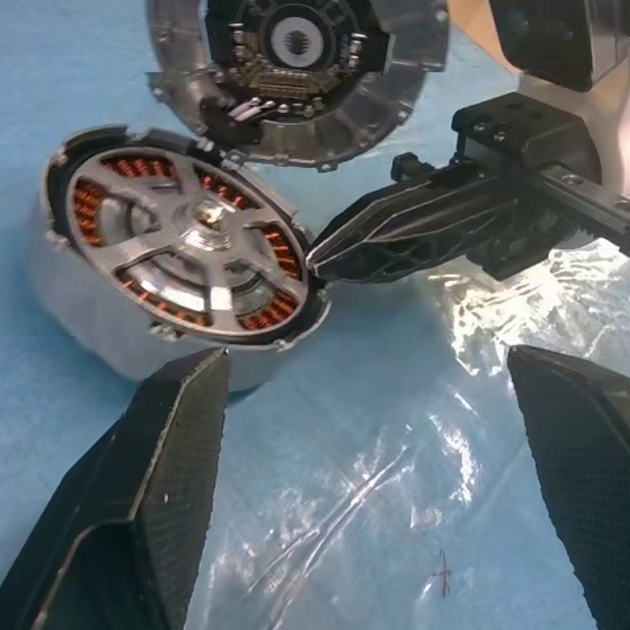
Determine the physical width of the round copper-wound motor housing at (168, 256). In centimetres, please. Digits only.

9.0

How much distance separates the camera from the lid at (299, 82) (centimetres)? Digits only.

16.2

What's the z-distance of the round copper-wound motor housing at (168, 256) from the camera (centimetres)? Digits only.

14.7

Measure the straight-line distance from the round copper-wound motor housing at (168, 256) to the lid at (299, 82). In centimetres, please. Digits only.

7.0

